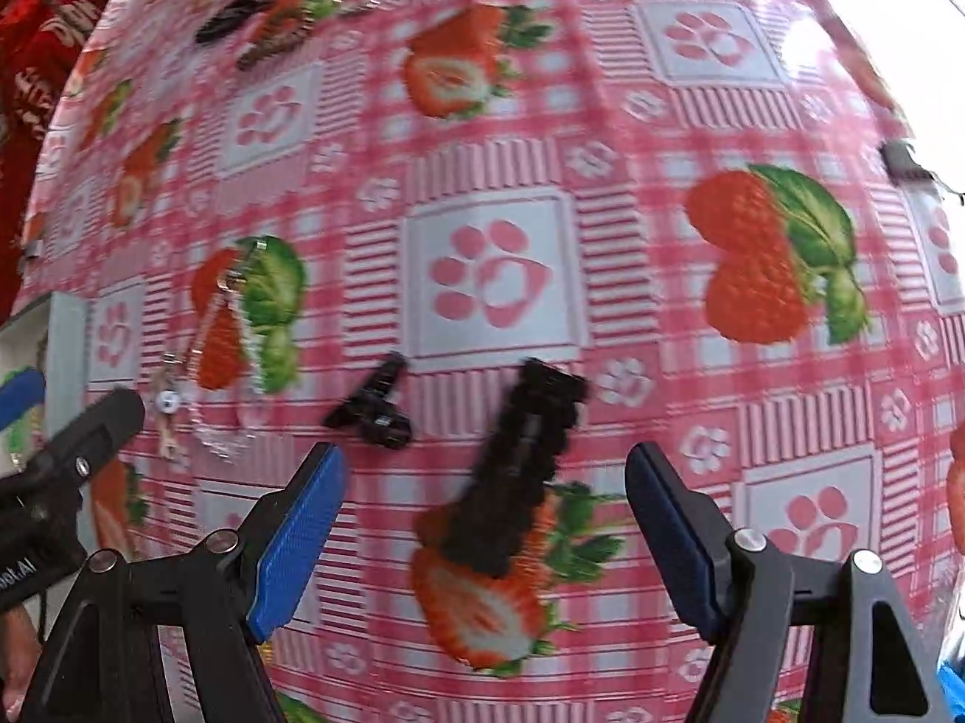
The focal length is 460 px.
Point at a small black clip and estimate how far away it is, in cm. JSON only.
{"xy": [379, 422], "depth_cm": 16.7}
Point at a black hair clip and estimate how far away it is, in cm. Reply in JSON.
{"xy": [244, 7], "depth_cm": 25.8}
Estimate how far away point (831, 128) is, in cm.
16.1
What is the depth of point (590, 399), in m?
0.165
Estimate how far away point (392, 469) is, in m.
0.175
